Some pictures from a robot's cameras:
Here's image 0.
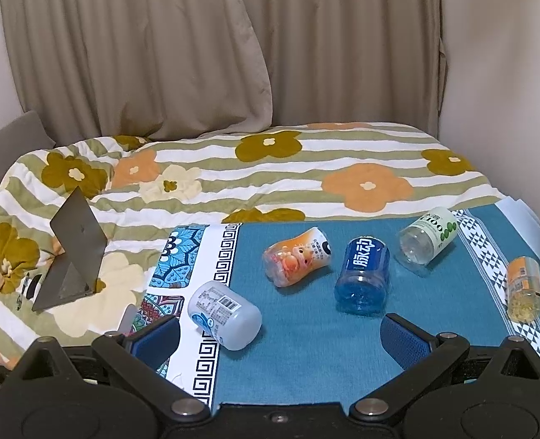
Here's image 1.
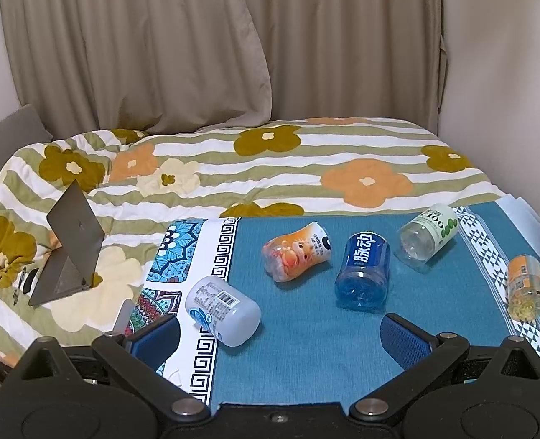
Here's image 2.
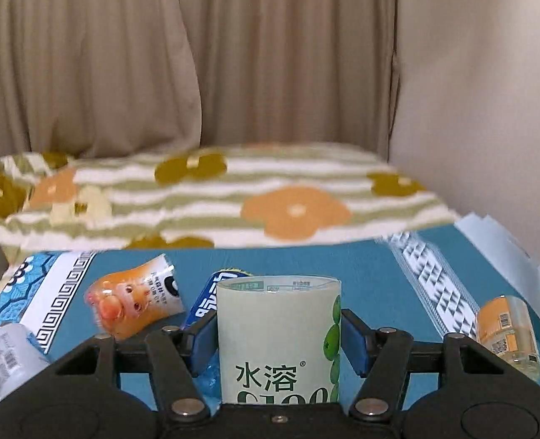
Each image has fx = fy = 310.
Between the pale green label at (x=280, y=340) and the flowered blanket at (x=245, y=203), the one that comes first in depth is the pale green label.
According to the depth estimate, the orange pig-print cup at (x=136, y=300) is 23.9 cm from the camera.
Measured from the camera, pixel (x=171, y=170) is 104.7 cm away.
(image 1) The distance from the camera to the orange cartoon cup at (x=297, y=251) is 39.8 cm.
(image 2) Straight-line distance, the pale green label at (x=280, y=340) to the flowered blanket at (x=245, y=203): 76.8 cm.
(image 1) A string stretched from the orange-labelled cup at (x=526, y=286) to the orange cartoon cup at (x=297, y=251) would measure 31.9 cm.
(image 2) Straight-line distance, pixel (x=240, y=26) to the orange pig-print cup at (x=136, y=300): 126.3 cm.
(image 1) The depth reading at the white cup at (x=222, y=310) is 32.4 cm.
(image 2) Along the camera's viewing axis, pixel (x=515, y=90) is 62.1 cm out.
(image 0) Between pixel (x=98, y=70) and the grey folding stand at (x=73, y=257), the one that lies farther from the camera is pixel (x=98, y=70).
